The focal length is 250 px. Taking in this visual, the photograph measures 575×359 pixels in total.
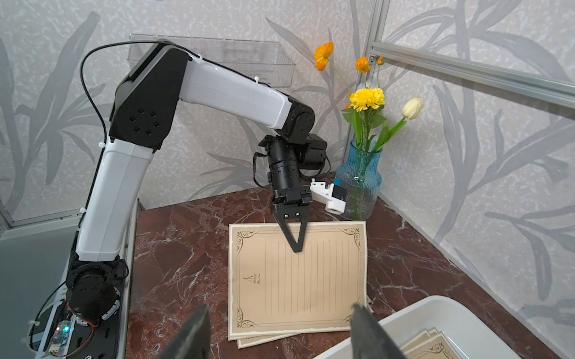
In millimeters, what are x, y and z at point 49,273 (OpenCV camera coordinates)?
(-503, 185, 506)

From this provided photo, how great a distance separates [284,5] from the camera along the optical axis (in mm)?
610

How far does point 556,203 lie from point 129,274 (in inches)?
32.97

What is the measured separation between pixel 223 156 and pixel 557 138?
0.74 meters

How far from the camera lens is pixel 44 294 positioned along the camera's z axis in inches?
18.59

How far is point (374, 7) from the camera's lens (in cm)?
69.6

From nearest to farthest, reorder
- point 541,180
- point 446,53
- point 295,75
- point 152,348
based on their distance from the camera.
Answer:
1. point 152,348
2. point 541,180
3. point 446,53
4. point 295,75

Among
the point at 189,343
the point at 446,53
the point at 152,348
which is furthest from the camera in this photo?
the point at 446,53

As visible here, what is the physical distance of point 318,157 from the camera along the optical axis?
0.52 meters

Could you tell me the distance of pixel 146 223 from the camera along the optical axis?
0.64m

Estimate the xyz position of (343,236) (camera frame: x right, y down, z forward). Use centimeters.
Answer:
(10.1, 9.7, 45.8)

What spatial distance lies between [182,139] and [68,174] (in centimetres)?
28.6

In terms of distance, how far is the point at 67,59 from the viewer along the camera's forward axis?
0.50 metres

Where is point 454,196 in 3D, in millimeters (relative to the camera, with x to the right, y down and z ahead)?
(412, 39, 626)

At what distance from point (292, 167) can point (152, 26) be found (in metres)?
0.43

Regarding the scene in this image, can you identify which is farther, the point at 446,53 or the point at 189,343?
the point at 446,53

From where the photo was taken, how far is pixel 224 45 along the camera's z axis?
596 millimetres

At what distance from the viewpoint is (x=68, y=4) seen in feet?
1.50

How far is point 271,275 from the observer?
0.45 meters

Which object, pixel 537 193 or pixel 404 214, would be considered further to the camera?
pixel 404 214

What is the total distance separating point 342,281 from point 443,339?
20.5cm

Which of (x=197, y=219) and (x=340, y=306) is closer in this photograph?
(x=340, y=306)

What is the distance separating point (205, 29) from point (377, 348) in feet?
2.17
